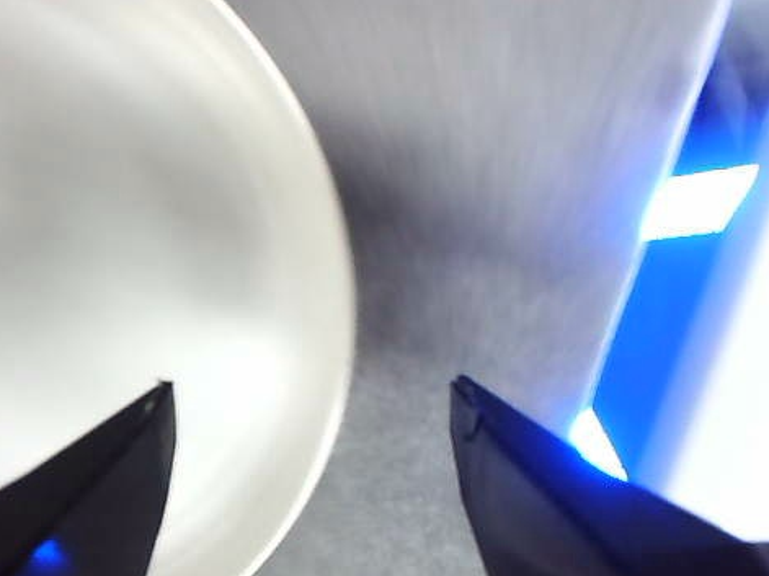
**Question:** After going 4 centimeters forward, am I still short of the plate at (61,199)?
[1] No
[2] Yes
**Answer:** [2]

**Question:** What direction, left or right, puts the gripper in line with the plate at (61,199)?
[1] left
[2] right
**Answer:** [1]

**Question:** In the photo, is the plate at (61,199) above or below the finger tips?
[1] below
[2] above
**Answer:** [2]

